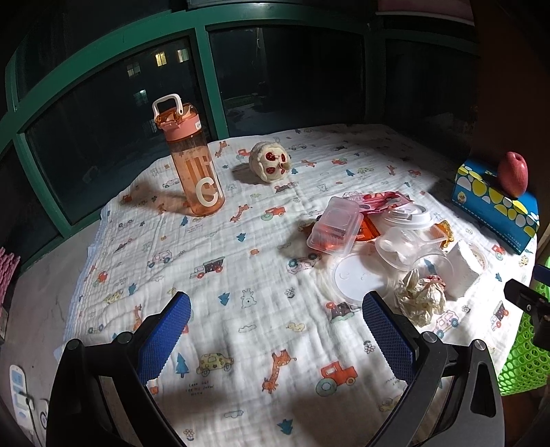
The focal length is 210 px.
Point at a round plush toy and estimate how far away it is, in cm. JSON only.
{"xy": [268, 160], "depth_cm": 41.0}
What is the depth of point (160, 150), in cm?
50.3
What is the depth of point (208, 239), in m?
0.350
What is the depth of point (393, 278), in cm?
24.9
